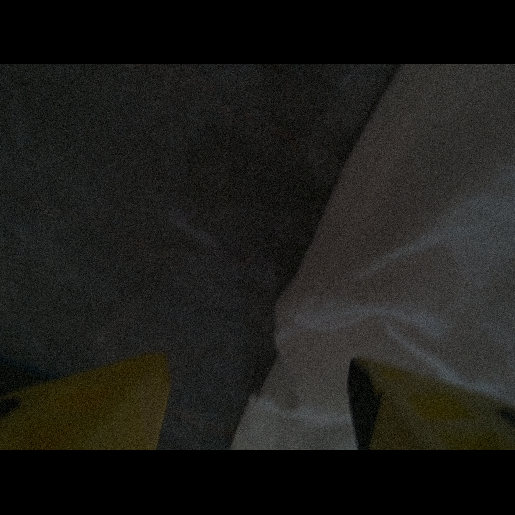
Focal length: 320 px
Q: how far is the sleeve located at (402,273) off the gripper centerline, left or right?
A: 0.048 m to the right
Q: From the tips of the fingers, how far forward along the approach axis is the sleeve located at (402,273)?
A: 0.024 m
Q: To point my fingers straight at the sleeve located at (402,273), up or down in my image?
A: up
